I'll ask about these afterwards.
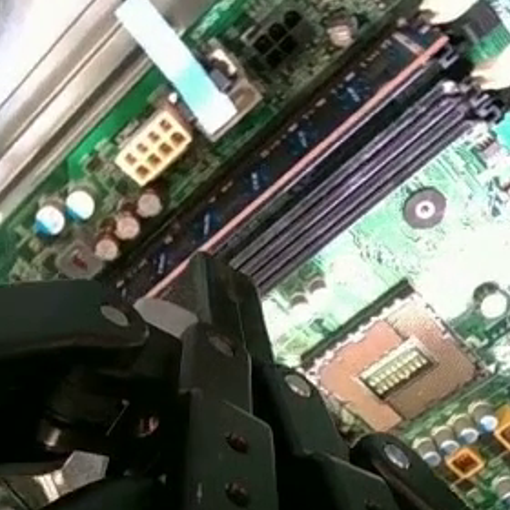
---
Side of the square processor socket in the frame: right.
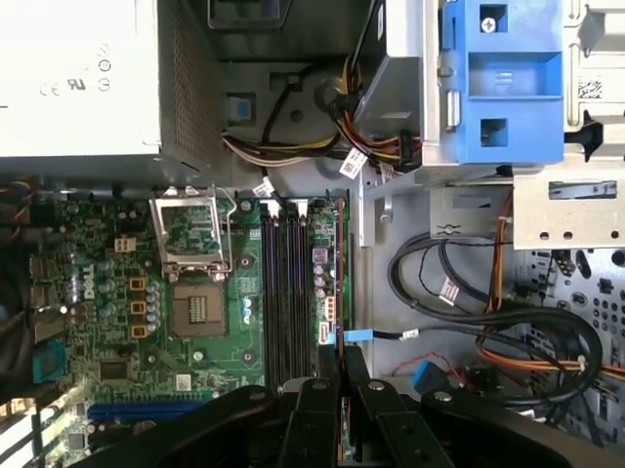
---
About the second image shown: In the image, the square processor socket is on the left.
